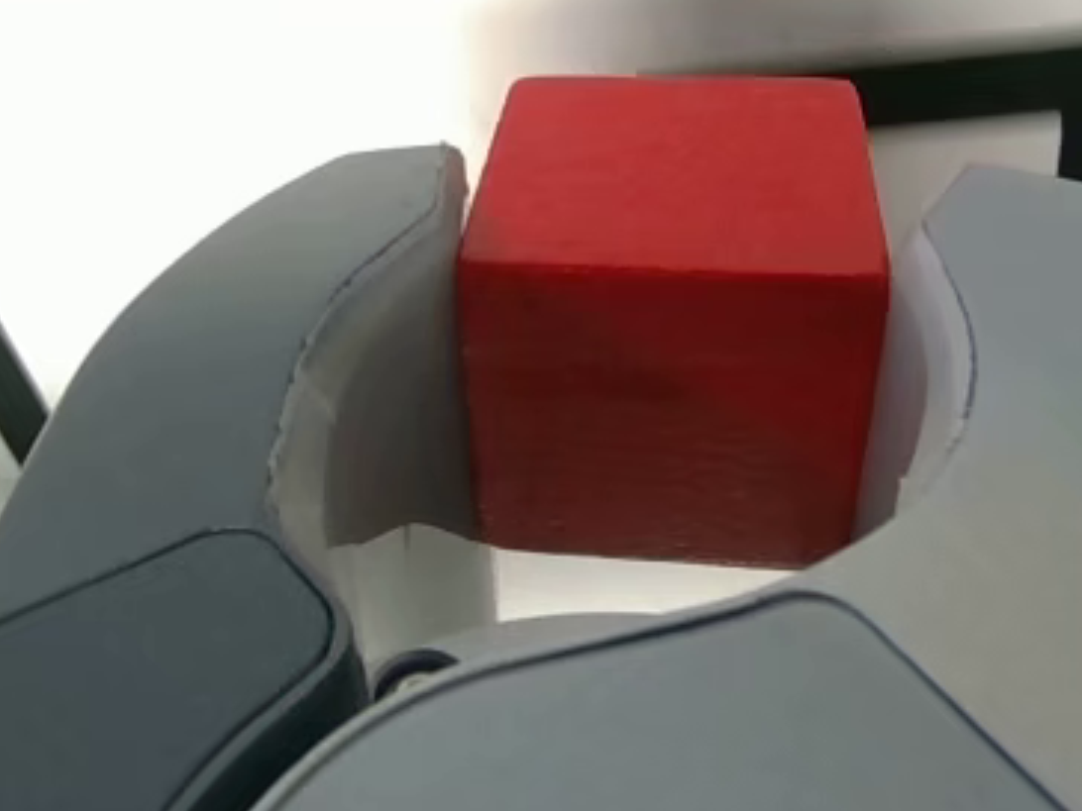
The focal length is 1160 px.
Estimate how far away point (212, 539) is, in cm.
7.5
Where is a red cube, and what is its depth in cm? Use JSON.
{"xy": [670, 265], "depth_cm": 10.3}
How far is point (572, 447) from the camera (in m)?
0.114
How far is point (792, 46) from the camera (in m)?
0.221
